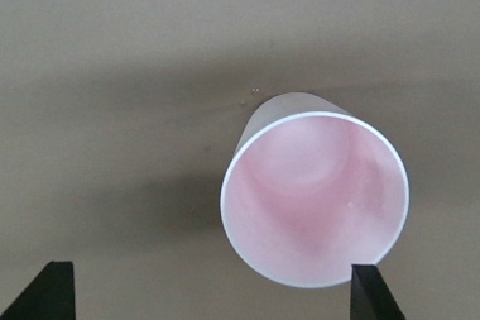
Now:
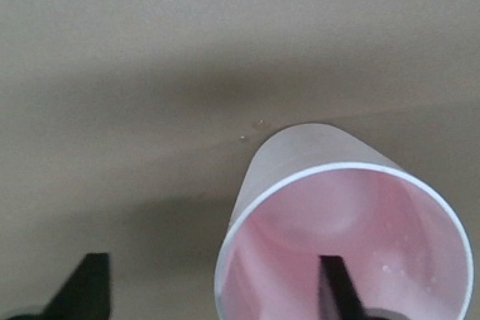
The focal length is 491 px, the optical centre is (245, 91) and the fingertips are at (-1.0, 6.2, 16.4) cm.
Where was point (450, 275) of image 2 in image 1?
[394, 202]
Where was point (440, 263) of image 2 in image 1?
[387, 195]
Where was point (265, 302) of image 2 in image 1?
[256, 224]
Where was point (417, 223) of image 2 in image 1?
[375, 165]
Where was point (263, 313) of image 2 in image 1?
[255, 231]
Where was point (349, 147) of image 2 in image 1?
[325, 106]
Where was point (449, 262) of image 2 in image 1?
[393, 193]
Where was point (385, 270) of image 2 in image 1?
[350, 205]
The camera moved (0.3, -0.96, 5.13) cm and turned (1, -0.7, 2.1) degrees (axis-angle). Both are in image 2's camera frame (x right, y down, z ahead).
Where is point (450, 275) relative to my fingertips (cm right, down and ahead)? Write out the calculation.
Match in image 1: (394, 202)
Lens distortion: small
Without the rotation = (394, 202) rotated by (-1, 0.7, -2.1) degrees = (405, 206)
Shift in y = 206 − 275 = -69 px
Pixels from centre = 206 − 91 = 115 px
Depth = (focal length × move down − pixels from centre × move ahead) ÷ shift = (491 × (-0.96) − 115 × 5.13) ÷ (-69) = (-471.36 − 589.95) ÷ (-69) = -1061.31 ÷ (-69) = 15.4 cm
Right of the camera = (x − centre x) × depth ÷ focal length = (450 − 245) × 15.4 ÷ 491 = 6.4 cm
Down from the camera = (y − centre y) × depth ÷ focal length = (275 − 91) × 15.4 ÷ 491 = 5.8 cm
From the fingertips = (right, down, depth) − fingertips = (6.4, 5.8, 15.4) − (-1.0, 6.2, 16.4) = (7.4, -0.4, -1.0) cm
Between the fingers? no
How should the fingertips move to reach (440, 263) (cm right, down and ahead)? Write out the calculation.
Match in image 1: (387, 195)
Lens distortion: small
Without the rotation = (387, 195) rotated by (-1, 0.7, -2.1) degrees = (398, 199)
Shift in y = 199 − 263 = -64 px
Pixels from centre = 199 − 91 = 108 px
Depth = (focal length × move down − pixels from centre × move ahead) ÷ shift = (491 × (-0.96) − 108 × 5.13) ÷ (-64) = (-471.36 − 554.04) ÷ (-64) = -1025.4 ÷ (-64) = 16.0 cm
Right of the camera = (x − centre x) × depth ÷ focal length = (440 − 245) × 16.0 ÷ 491 = 6.4 cm
Down from the camera = (y − centre y) × depth ÷ focal length = (263 − 91) × 16.0 ÷ 491 = 5.6 cm
From the fingertips = (right, down, depth) − fingertips = (6.4, 5.6, 16.0) − (-1.0, 6.2, 16.4) = (7.4, -0.6, -0.4) cm
Between the fingers? no
